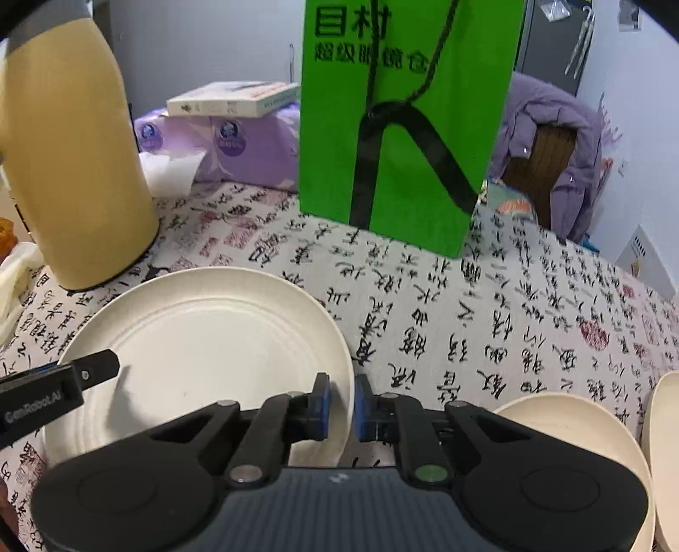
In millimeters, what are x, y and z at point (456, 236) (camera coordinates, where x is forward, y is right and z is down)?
(279, 110, -66)

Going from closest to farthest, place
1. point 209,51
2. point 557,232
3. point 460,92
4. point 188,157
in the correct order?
point 460,92 < point 188,157 < point 557,232 < point 209,51

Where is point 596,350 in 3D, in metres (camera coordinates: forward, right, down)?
(0.231, 0.251, 0.043)

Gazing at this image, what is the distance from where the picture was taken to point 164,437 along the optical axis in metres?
0.065

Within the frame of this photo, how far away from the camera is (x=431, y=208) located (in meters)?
0.272

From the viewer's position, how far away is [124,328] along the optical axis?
18.4cm

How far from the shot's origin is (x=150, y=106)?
2625 mm

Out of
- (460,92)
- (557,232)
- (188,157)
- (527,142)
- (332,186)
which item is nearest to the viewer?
(460,92)

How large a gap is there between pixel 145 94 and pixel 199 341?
4.031 meters

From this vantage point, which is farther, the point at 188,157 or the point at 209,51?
the point at 209,51

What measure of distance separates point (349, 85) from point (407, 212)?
129 mm

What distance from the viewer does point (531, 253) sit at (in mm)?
320

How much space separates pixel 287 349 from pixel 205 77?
327.7cm

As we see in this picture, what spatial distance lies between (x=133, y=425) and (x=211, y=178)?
12.91 inches

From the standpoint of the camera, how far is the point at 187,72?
2219 mm

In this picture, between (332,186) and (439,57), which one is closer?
(439,57)

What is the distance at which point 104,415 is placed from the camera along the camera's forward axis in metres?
0.147

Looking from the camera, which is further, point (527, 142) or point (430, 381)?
point (527, 142)

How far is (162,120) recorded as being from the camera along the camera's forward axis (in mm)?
307

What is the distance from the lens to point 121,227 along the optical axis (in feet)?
0.790

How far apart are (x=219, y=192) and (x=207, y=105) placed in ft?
0.373

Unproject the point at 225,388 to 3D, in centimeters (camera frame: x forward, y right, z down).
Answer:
(17.4, -6.8, 4.8)

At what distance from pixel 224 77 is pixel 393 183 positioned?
299.1cm
